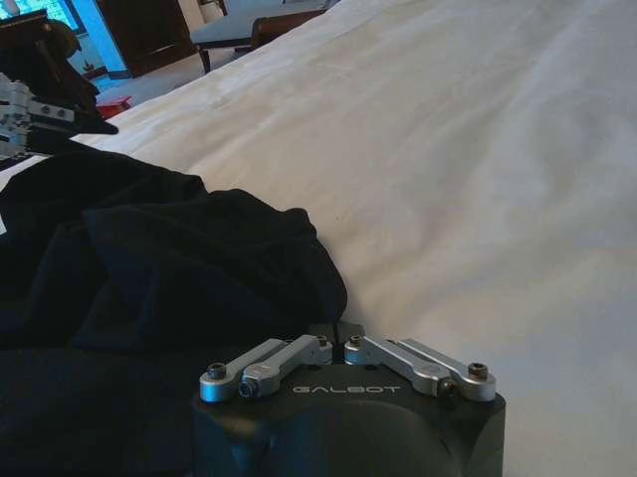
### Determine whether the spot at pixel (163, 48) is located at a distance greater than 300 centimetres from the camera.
Yes.

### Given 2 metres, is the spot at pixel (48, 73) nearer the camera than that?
No.

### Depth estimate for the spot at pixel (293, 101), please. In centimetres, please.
The camera is 53.6 centimetres from the spot at pixel (293, 101).

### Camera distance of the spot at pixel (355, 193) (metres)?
I'd estimate 0.331 metres.

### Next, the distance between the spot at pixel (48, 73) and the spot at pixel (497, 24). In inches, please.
About 127.2 inches.

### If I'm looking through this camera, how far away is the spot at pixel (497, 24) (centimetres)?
Close to 61.1 centimetres.

